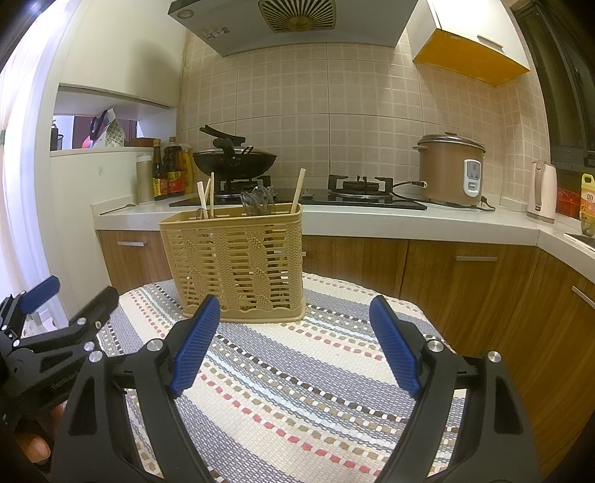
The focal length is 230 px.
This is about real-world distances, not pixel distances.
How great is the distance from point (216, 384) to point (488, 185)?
4.421 feet

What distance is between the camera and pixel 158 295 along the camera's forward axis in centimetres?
35.9

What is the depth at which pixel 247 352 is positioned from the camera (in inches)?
9.53

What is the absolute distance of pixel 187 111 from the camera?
1.002 meters

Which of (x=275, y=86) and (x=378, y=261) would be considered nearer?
(x=378, y=261)

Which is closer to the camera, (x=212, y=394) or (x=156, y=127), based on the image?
(x=212, y=394)

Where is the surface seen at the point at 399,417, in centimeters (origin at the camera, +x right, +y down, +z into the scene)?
(9.3, 15.7, 14.3)

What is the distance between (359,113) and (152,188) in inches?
37.45

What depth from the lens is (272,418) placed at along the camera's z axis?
0.516 ft

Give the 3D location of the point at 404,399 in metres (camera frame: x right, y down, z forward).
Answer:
(0.103, 0.150, 0.160)

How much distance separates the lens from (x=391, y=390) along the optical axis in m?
0.175

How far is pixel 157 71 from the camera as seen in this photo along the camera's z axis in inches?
29.32

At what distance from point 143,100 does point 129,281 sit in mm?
826

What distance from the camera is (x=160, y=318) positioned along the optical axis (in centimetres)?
29.5

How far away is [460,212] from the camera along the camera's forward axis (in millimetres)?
508

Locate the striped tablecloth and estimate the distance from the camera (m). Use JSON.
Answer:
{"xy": [298, 372], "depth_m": 0.213}

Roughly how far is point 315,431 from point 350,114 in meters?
1.091

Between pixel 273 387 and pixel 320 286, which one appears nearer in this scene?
pixel 273 387
